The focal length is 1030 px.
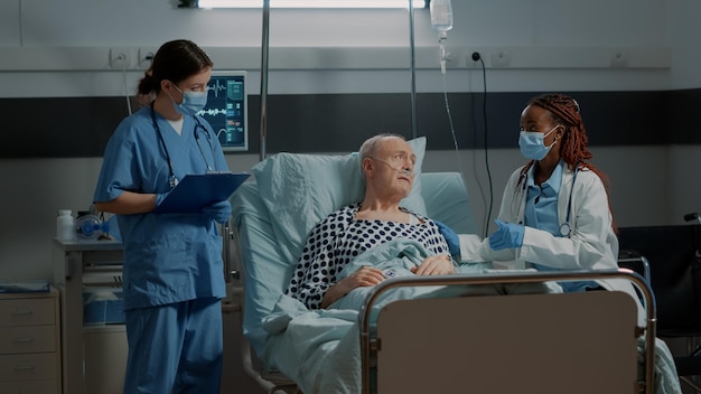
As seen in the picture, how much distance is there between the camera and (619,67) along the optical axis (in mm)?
4754

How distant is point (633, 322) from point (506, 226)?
69 cm

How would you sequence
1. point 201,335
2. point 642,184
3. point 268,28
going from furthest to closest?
1. point 642,184
2. point 268,28
3. point 201,335

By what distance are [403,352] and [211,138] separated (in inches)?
50.2

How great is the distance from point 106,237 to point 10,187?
23.5 inches

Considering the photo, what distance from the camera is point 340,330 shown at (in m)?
2.81

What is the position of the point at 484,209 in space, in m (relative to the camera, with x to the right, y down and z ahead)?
(0.61, 0.06, 4.67)

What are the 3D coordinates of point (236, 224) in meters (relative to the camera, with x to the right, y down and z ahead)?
(-0.40, 0.10, 3.59)

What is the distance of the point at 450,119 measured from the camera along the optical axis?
4.59 m

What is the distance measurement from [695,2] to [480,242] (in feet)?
5.89

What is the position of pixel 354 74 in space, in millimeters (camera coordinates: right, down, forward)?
(17, -534, 4488)

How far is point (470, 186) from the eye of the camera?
4652mm

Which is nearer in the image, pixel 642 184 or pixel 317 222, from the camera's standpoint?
pixel 317 222

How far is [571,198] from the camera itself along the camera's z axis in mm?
3377

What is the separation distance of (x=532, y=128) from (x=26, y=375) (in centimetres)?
207

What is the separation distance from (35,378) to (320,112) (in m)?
1.60

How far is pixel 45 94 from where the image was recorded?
4227 mm

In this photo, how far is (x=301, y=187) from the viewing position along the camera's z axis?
11.8 feet

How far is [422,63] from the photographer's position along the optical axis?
4500 millimetres

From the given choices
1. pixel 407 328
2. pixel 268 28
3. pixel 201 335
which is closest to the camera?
pixel 407 328

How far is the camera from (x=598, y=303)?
261 centimetres

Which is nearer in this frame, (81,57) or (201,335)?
(201,335)

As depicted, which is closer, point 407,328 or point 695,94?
point 407,328
